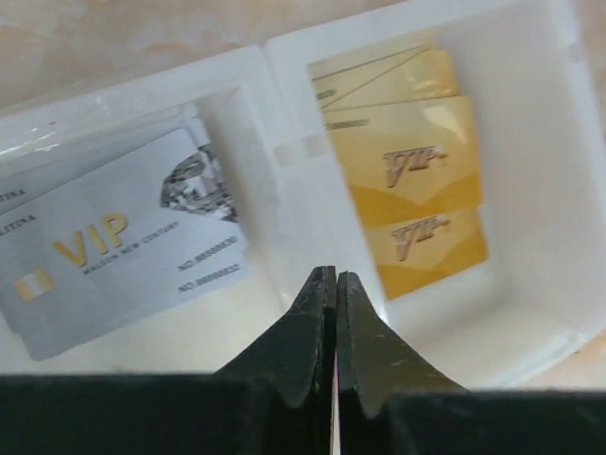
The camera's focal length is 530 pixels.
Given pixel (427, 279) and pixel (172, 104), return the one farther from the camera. pixel (427, 279)
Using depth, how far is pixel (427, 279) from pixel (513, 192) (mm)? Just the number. 61
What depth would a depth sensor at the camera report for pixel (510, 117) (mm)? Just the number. 229
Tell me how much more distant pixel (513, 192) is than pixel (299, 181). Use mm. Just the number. 80
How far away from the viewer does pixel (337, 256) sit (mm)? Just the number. 171
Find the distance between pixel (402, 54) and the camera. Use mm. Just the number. 237
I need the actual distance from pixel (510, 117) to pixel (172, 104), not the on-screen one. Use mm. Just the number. 150
